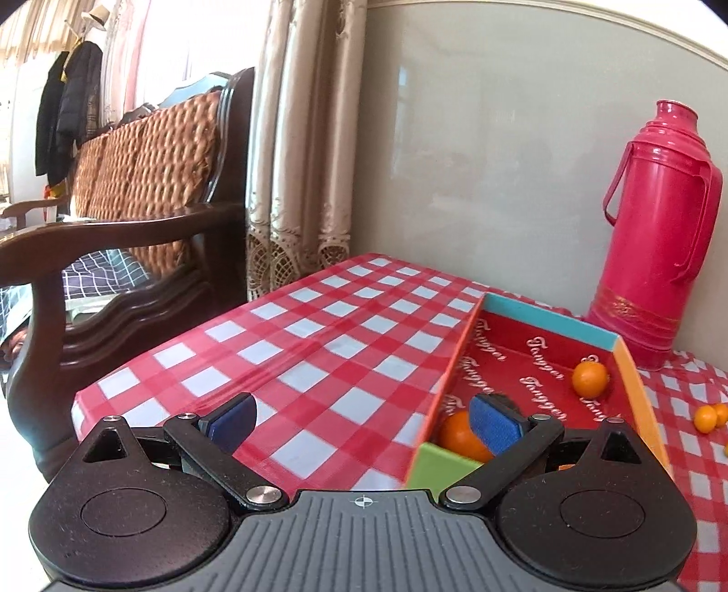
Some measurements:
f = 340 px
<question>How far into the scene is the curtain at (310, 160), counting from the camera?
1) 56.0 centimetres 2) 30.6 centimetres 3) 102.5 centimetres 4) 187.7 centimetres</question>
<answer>1)</answer>
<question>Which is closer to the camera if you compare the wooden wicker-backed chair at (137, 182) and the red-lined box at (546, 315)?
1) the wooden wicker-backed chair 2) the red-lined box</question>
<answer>2)</answer>
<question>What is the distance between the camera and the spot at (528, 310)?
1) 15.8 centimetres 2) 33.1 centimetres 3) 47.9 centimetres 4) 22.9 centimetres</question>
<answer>2)</answer>
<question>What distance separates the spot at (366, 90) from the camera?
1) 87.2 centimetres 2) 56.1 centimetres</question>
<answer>2)</answer>
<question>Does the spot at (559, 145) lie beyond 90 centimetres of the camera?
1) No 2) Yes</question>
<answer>1)</answer>
